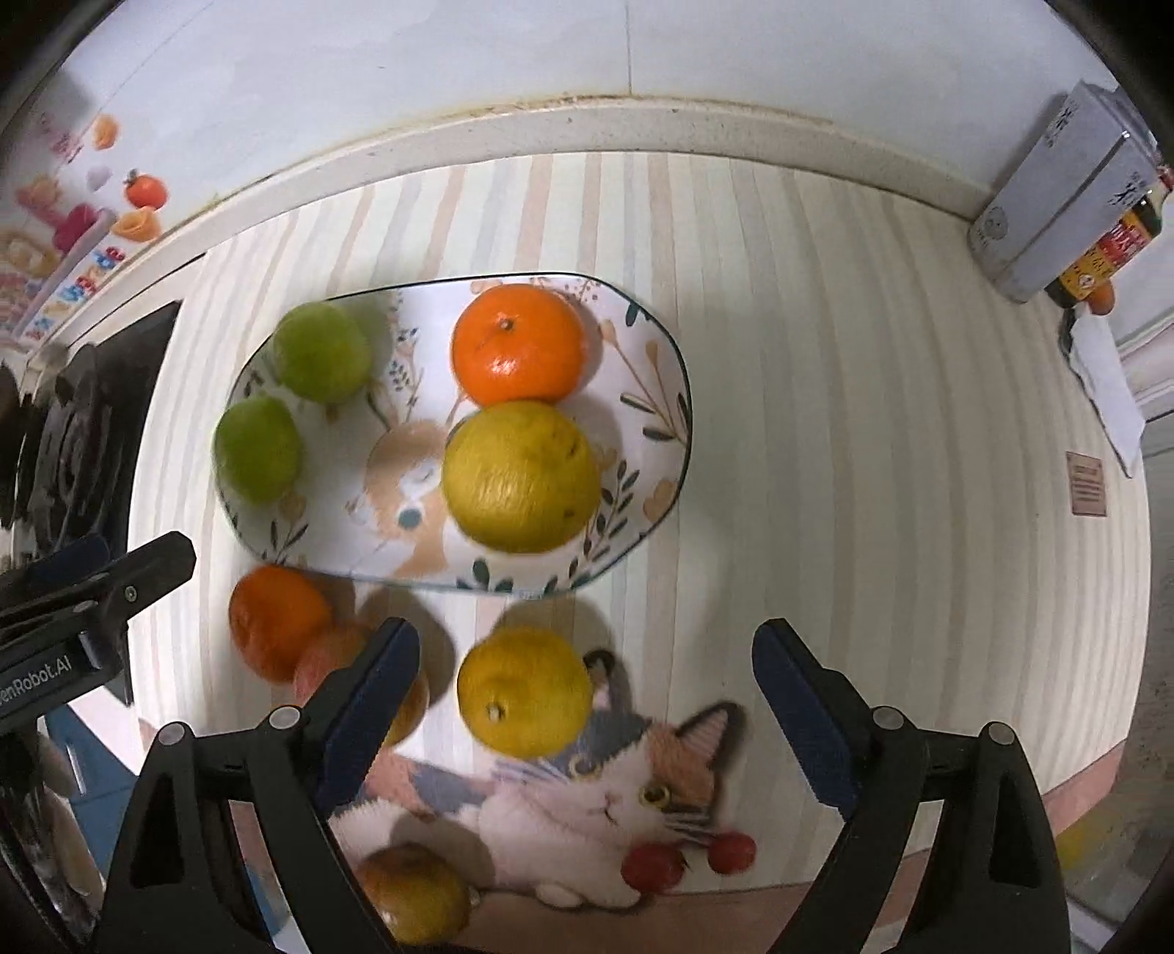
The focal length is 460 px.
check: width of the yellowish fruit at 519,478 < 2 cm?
Nope.
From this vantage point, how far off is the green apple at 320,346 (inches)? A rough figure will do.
7 in.
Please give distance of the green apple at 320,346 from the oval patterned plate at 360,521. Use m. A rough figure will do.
0.09 m.
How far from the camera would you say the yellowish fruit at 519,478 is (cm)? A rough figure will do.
15 cm.
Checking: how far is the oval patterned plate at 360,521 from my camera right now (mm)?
219 mm.
